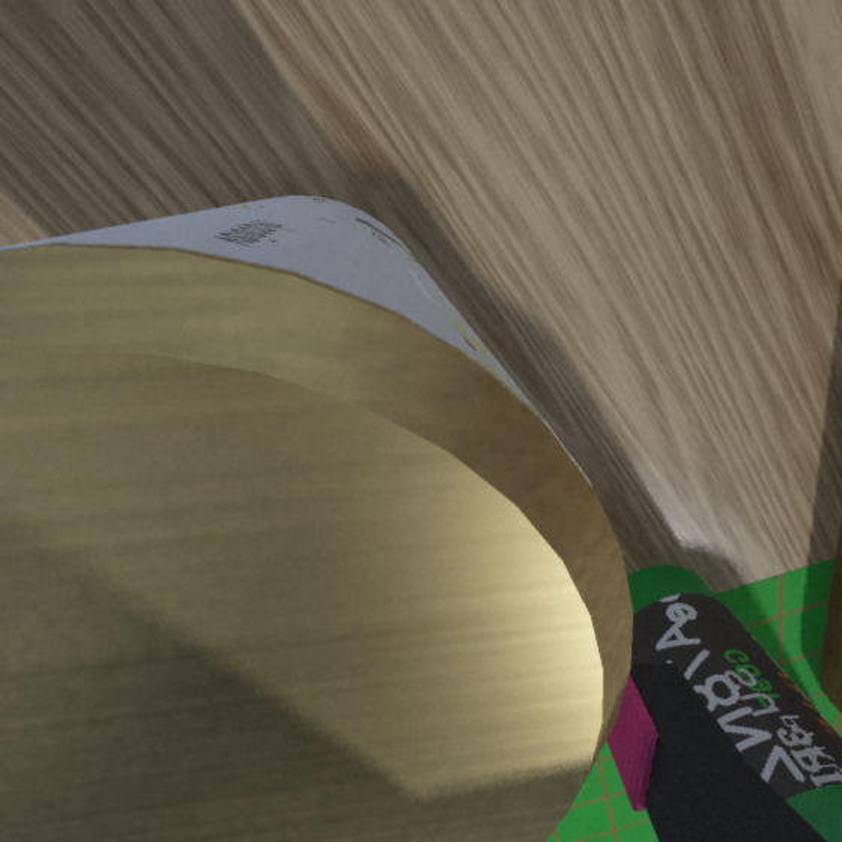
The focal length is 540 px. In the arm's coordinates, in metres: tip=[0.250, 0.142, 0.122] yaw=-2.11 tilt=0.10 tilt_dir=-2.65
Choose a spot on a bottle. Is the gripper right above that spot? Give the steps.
Bottle: at (740, 690)
Where the gripper would land: (393, 489)
Gap right in the picture ≈ 0.089 m
Gap up in the picture ≈ -0.040 m
Picture right, in the arm's axes = (cos(yaw), sin(yaw)) = (cos(-2.11), sin(-2.11)) = (-0.513, -0.858)
Picture up, in the arm's axes = (-sin(yaw), cos(yaw)) = (0.858, -0.513)
Move = gap right * picture right + gap up * picture up = 0.089 * (-0.513, -0.858) + (-0.040) * (0.858, -0.513) = (-0.080, -0.056) m
Target = tip + move = (0.250, 0.142) + (-0.080, -0.056) = (0.170, 0.086) m
Distance to move = sqrt((-0.080)^2 + (-0.056)^2) = 0.098 m
Lined up (within 0.02 m)? 0.098 >= 0.02, so no
